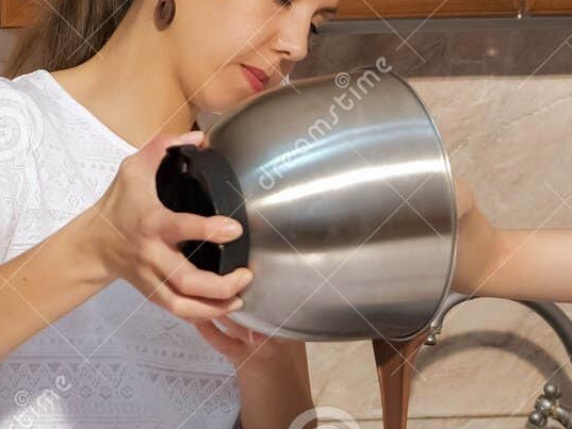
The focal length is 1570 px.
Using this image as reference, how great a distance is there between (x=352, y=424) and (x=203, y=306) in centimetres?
150

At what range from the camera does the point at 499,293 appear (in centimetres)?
131

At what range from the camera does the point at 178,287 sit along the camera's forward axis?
804mm

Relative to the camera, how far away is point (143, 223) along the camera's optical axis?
816mm

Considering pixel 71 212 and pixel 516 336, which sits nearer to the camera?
pixel 71 212

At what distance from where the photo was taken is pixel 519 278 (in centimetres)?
130

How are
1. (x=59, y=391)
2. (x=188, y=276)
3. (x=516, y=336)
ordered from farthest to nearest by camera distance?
(x=516, y=336) → (x=59, y=391) → (x=188, y=276)

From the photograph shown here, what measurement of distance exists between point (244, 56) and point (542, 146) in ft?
3.72

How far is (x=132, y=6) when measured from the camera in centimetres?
129

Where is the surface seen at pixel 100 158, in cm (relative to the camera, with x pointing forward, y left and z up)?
(120, 14, 4)

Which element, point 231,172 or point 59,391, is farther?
point 59,391

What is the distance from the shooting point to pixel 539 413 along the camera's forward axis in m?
2.18

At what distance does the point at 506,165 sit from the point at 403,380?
1.36 metres

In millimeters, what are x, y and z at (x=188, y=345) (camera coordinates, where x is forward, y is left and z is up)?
(1187, 73, -98)

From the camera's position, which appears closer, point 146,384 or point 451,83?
point 146,384

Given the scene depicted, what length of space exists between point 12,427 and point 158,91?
0.92 ft

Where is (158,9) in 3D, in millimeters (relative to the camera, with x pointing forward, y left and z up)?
(1259, 98, 159)

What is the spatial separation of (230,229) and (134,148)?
0.44 meters

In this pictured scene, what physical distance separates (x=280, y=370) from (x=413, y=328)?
0.31 m

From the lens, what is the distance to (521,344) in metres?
2.25

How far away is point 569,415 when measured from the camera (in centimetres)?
217

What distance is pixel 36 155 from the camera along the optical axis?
1.17m

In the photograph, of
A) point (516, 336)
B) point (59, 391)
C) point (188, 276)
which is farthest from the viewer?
point (516, 336)
